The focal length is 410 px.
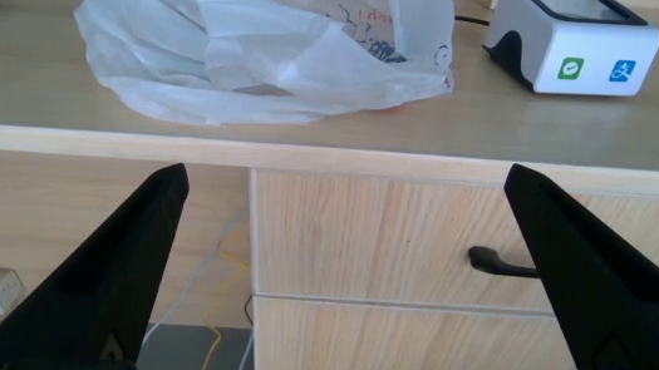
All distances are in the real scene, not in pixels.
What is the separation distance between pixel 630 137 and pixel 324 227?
0.230 m

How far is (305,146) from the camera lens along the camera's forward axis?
250mm

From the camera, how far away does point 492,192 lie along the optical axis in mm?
277

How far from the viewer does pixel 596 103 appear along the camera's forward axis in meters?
0.348

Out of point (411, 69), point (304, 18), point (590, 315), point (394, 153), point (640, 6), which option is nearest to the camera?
point (590, 315)

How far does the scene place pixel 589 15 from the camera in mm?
353

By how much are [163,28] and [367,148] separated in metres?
0.141

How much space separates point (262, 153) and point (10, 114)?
162 mm

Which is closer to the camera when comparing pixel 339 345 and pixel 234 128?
pixel 234 128

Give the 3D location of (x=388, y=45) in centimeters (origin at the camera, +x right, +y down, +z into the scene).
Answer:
(4.7, -11.3, 34.1)

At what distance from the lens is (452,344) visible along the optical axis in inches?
15.07

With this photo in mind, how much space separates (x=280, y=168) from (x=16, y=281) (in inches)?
44.71

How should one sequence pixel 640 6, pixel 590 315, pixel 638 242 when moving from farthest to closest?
pixel 640 6, pixel 638 242, pixel 590 315

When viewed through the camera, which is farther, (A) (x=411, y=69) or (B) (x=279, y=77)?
(A) (x=411, y=69)

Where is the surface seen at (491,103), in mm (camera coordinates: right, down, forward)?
(125, -63, 326)

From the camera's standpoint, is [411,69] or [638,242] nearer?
[411,69]

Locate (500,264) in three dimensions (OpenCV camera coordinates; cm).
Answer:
(12.3, 5.8, 30.1)

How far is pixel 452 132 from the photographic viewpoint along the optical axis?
0.925 feet

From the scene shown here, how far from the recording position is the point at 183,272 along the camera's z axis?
101.0 cm

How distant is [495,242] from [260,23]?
228 mm

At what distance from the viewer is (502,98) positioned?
0.338 meters

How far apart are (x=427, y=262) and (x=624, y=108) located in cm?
21.1

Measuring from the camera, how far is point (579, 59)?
13.13 inches
